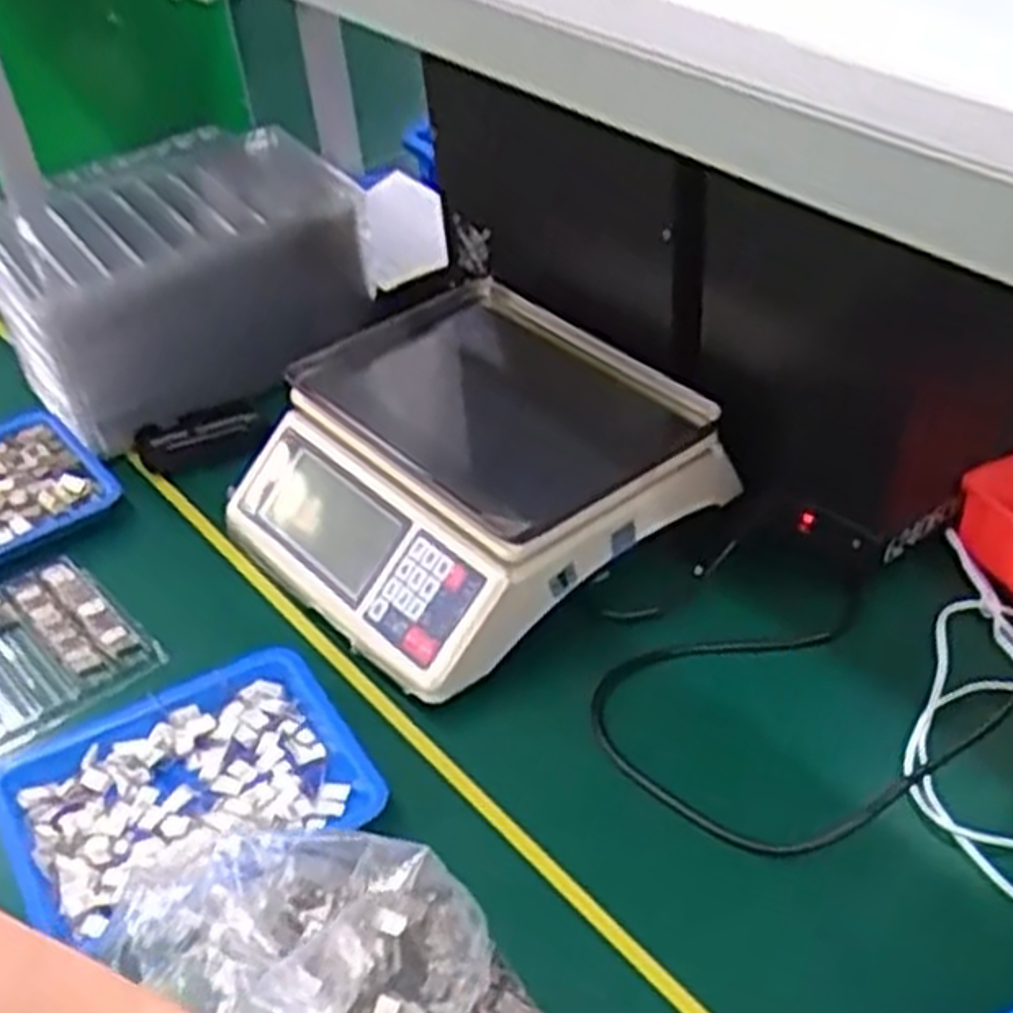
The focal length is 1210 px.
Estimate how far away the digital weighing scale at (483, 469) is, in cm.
92.5
